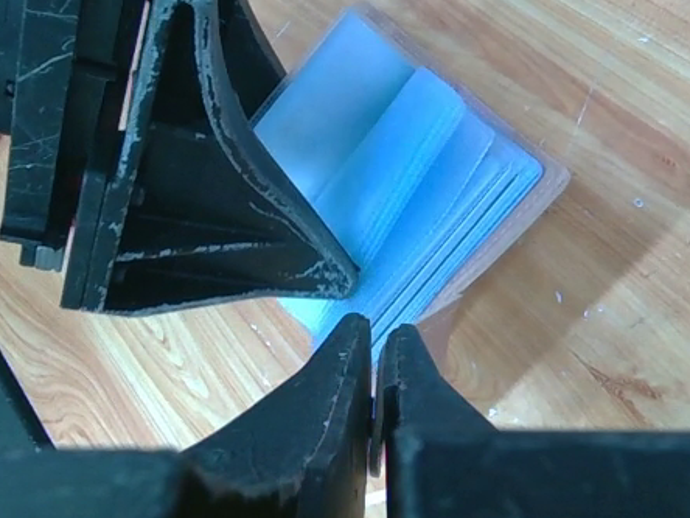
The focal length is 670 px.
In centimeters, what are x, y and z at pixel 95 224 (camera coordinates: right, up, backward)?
(-5.8, 0.8, -16.3)

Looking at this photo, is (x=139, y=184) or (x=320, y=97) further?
(x=320, y=97)

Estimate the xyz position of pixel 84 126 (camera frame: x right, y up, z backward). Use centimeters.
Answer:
(-6.0, 3.1, -16.1)

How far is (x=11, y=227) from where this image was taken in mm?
174

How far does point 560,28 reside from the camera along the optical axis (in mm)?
232

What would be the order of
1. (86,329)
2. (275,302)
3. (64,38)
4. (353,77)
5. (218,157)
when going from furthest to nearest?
(86,329)
(275,302)
(353,77)
(218,157)
(64,38)

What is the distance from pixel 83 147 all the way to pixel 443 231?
9.6 cm

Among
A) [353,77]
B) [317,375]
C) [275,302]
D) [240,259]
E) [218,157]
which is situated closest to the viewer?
[317,375]

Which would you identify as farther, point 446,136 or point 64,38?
point 446,136

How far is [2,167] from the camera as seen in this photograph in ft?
1.257

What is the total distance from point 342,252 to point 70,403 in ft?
0.621

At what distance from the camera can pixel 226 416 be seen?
0.281 meters

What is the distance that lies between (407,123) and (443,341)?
77 mm

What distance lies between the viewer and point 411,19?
0.264m

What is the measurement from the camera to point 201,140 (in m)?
0.164

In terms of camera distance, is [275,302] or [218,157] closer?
[218,157]

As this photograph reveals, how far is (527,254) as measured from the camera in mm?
226

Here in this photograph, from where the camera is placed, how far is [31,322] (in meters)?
0.350

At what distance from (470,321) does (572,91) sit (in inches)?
3.47

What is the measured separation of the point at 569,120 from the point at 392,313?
0.094 metres

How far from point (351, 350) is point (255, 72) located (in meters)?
0.132

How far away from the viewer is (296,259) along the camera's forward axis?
201 millimetres

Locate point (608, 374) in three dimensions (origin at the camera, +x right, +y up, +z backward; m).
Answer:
(0.084, -0.037, -0.207)
